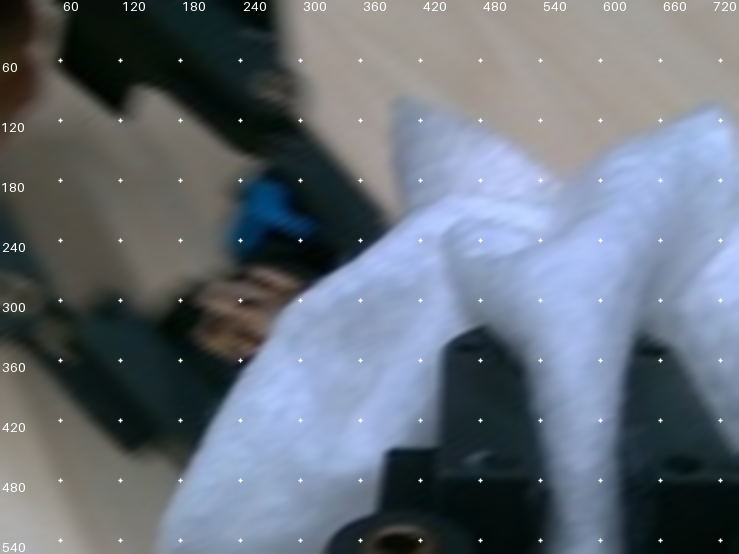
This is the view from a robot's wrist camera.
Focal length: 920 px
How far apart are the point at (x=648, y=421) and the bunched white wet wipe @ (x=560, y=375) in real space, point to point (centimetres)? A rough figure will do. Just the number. 1
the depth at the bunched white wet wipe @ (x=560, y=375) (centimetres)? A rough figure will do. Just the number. 8
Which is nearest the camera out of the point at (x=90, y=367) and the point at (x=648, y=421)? point at (x=648, y=421)
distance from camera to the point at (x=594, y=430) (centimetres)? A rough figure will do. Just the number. 8
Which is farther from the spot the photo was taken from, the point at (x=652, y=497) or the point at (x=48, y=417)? point at (x=48, y=417)
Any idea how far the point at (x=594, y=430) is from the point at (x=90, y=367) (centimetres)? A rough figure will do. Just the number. 8
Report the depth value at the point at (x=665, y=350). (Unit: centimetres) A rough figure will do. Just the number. 9
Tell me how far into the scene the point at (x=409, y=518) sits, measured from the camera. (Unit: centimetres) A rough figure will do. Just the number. 7
